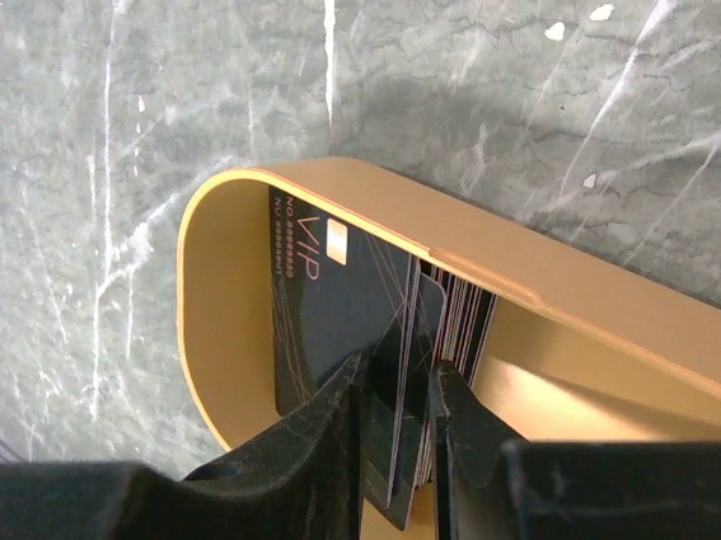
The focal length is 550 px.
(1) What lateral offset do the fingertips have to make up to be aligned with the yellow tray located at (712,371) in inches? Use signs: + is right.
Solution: 2.2
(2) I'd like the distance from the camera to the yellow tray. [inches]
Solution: 3.7
